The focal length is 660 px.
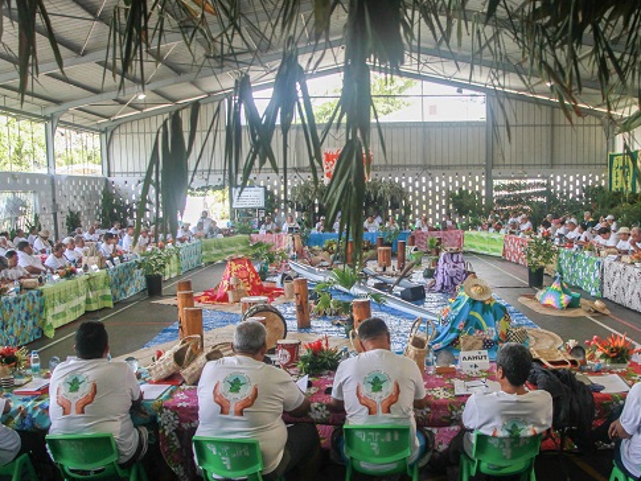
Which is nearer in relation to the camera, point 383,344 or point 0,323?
point 383,344

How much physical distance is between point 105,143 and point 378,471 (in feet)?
81.9

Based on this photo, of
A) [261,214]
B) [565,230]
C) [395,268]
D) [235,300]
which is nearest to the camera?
[235,300]

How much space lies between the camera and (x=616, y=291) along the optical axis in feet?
33.7

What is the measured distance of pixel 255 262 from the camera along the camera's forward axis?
13.2 m

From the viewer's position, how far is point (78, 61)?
14.5m

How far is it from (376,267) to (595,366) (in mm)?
8731

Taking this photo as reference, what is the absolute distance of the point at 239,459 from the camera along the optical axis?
124 inches

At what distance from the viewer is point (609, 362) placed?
4212mm

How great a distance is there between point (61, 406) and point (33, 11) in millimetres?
2337

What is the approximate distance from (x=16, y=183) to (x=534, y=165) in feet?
58.5

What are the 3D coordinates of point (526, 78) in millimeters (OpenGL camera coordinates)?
(703, 551, -2208)

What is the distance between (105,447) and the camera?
3412 mm

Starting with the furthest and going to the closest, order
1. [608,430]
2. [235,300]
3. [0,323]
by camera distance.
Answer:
[235,300]
[0,323]
[608,430]

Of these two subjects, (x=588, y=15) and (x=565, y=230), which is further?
(x=565, y=230)

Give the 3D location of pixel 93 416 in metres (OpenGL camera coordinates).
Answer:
(-1.17, -0.91, -3.46)

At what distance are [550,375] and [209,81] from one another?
20232 mm

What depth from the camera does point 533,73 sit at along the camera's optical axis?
2264mm

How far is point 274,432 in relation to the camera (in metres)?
3.29

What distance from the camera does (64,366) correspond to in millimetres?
3597

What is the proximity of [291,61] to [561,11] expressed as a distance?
999 mm

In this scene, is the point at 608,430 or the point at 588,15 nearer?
the point at 588,15

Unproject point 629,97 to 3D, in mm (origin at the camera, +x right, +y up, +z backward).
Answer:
(1096, 508, -2266)
